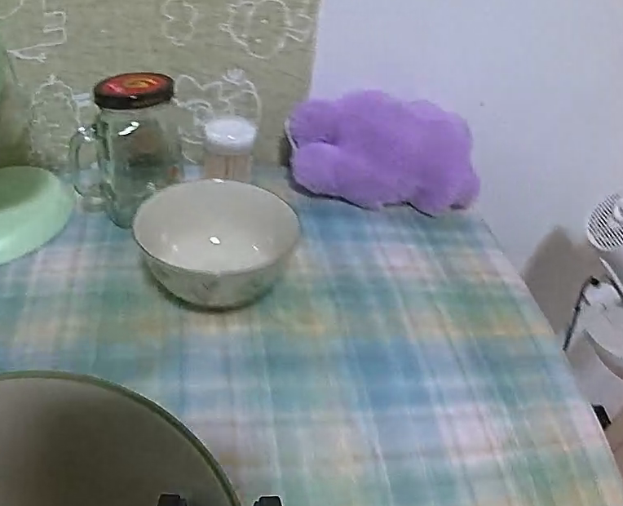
Estimate the distance from the camera to the spot at pixel [46, 459].
12.5 centimetres
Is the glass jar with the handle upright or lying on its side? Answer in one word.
Upright
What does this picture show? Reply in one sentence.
It shows a cloth-covered table with bowls, a glass jar and a fluffy purple object set against a wall.
farther from camera: the smaller cream bowl at [214, 246] or the large grey-green bowl at [24, 469]?
the smaller cream bowl
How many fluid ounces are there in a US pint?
16 fluid ounces
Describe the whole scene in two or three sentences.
A table with a pastel plaid cloth holds a cream bowl, a glass jar with a handle and a dark-rimmed lid, a small white-topped container and a fluffy purple item by the wall. Part of a larger bowl shows at the lower left, and something light green is at the left edge. A white fan is partly visible on the right, beyond the table.
Can you measure the spot at pixel [111, 285] to the plaid table at [382, 397]?
24.2 centimetres
